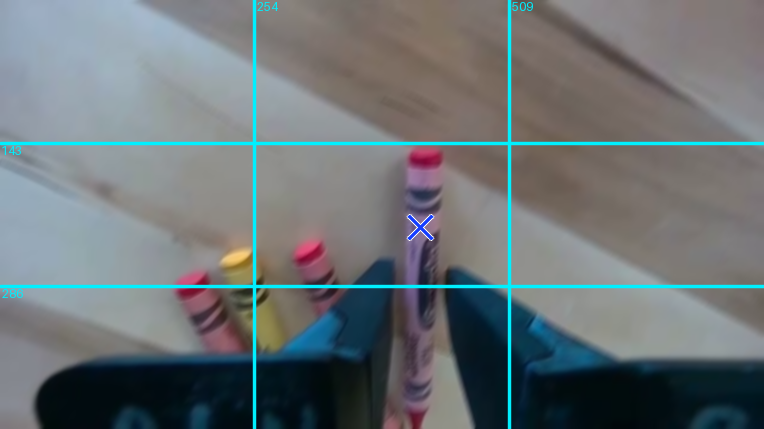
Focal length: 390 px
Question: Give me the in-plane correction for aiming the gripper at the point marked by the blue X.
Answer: left: 0.3 cm / up: 2.3 cm

